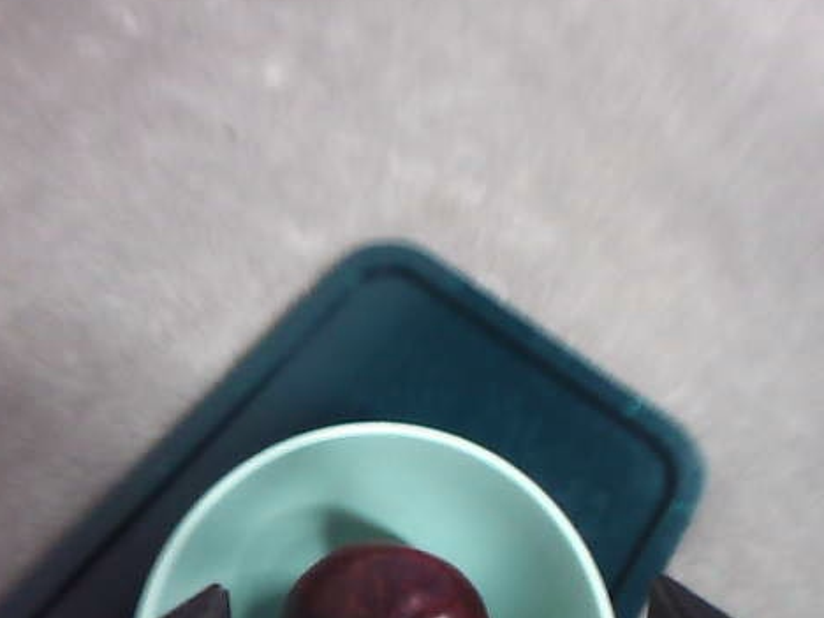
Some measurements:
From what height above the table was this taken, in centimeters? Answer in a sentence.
The camera is 26.7 centimetres above the table.
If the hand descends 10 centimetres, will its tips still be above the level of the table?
Yes
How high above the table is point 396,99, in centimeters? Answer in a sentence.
Relative to the table, the height of point 396,99 is 0.0 centimetres.
